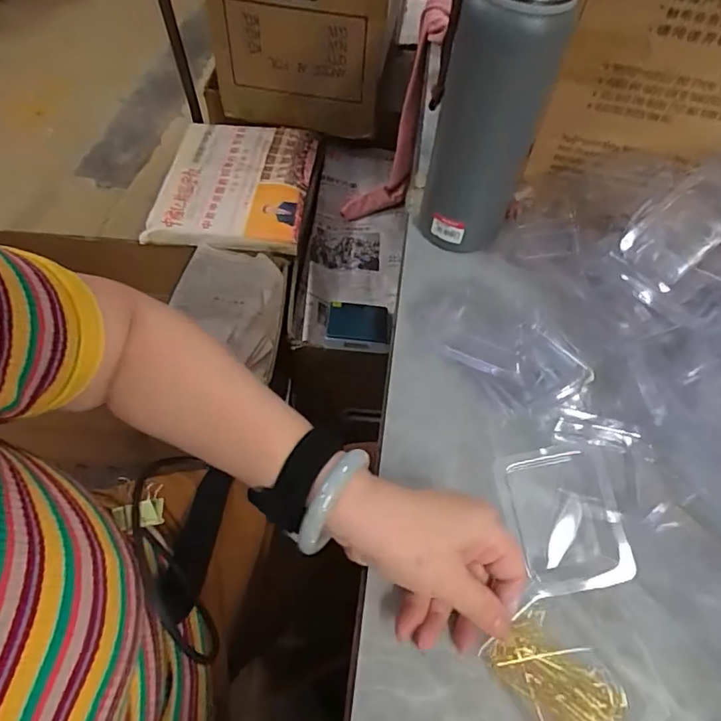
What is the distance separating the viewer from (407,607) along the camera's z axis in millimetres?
320

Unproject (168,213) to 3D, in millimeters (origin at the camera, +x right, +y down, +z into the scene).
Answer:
(-349, -267, 938)

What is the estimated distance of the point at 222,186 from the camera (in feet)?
3.255

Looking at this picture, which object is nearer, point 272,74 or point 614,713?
point 614,713

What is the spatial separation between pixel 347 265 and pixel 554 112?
1.885 ft

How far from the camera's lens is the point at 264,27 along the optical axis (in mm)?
968

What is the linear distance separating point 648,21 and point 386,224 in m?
0.692

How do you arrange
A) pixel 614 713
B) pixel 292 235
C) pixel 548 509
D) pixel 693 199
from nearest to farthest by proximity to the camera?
pixel 614 713 < pixel 548 509 < pixel 693 199 < pixel 292 235

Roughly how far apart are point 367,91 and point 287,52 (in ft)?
0.555

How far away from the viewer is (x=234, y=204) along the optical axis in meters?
0.971

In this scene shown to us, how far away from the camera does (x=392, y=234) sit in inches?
41.58

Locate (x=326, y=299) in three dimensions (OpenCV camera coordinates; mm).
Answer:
(-62, -111, 935)

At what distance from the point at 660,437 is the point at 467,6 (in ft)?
1.151

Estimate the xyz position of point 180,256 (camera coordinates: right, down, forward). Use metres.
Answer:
(-0.334, -0.193, 0.958)

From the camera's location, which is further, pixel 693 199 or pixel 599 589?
pixel 693 199

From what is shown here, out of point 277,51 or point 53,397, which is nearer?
point 53,397

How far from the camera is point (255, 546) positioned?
533 mm

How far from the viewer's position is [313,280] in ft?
3.140

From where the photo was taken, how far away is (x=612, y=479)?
0.383 metres

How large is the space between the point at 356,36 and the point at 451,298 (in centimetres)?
70.7

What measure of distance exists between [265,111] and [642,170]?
0.859m

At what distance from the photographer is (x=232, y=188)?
990mm

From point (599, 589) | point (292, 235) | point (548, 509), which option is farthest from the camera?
point (292, 235)
